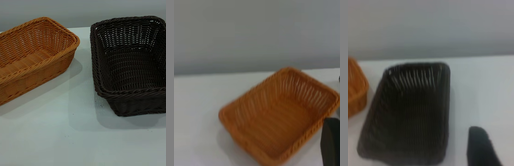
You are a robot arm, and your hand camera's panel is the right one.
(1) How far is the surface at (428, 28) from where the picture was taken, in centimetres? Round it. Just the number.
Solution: 76
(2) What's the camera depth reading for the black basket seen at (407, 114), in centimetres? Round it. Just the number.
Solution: 61
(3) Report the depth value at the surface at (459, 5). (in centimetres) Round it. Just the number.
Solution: 69
